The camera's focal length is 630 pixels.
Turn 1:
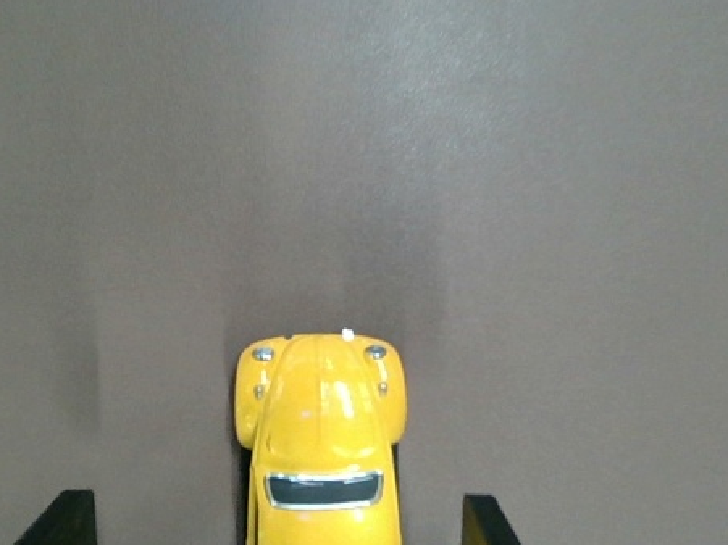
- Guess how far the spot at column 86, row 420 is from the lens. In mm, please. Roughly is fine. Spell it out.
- One hundred seventy-two millimetres
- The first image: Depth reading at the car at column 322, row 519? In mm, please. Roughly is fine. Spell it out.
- One hundred forty-eight millimetres
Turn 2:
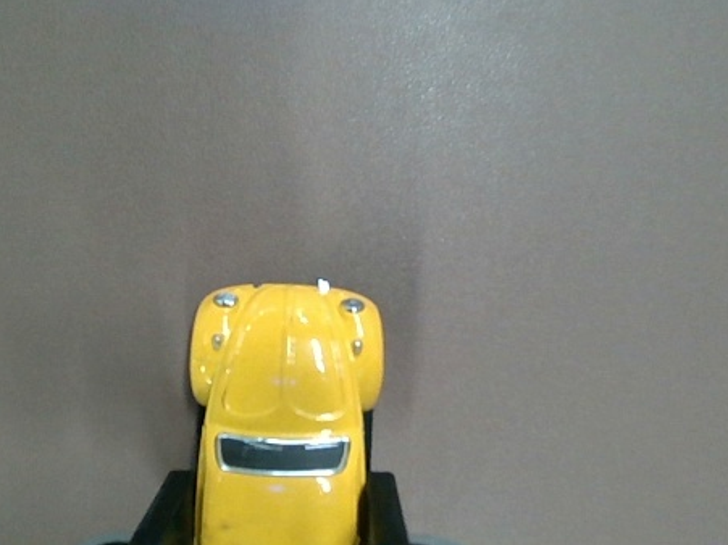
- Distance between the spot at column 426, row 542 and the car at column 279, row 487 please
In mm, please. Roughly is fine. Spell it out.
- Fifty-five millimetres
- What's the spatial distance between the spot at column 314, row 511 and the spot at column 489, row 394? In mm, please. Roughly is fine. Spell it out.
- Sixty-three millimetres
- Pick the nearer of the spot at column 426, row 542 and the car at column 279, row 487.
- The car at column 279, row 487
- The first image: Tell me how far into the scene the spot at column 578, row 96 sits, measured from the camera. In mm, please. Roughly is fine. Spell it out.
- One hundred ninety-five millimetres
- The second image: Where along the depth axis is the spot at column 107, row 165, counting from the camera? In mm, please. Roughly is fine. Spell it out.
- One hundred fifty-five millimetres
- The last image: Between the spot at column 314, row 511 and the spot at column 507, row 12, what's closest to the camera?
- The spot at column 314, row 511
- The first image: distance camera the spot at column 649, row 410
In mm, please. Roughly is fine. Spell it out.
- One hundred ninety-seven millimetres
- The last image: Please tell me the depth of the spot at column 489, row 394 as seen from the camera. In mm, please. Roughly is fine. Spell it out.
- One hundred seventy-one millimetres
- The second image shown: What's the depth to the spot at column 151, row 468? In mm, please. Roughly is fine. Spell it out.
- One hundred fifty-seven millimetres
